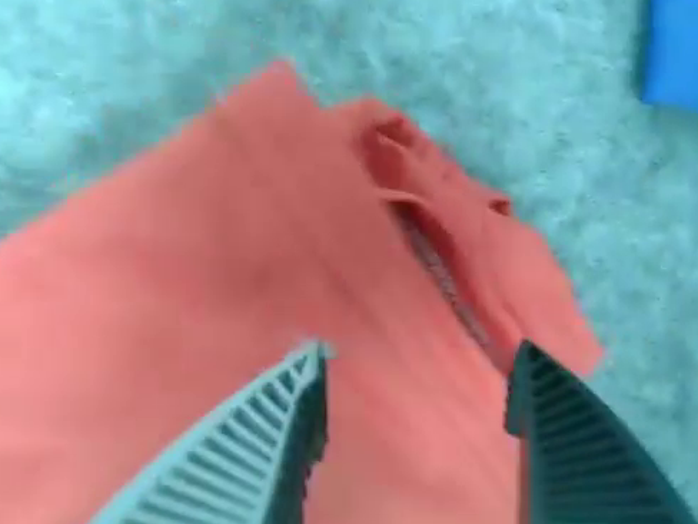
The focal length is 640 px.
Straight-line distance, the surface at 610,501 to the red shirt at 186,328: 12.9 centimetres.
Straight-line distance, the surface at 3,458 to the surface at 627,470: 17.1 centimetres.
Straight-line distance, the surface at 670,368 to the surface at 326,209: 11.9 centimetres.
